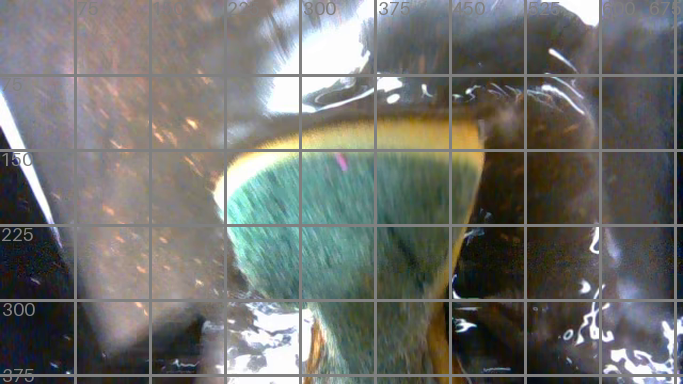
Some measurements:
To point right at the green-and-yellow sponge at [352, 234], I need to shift 0.3 cm to the right and 3.1 cm up.
